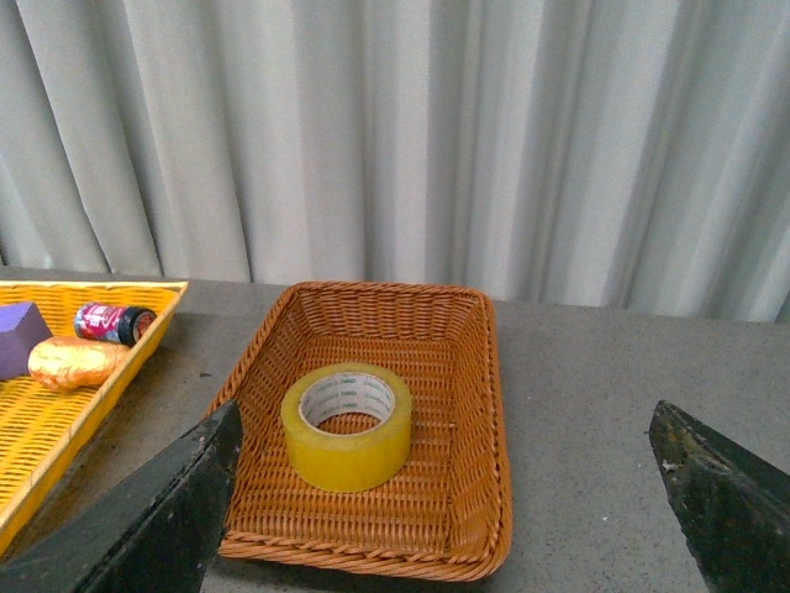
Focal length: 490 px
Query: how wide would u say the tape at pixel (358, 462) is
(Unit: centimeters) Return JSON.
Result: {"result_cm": 10.2}
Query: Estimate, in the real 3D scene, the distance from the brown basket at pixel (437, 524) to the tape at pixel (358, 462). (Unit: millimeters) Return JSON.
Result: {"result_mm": 77}
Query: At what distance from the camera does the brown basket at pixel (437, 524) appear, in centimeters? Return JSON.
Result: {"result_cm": 37.7}
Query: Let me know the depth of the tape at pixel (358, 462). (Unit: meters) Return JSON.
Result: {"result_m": 0.383}
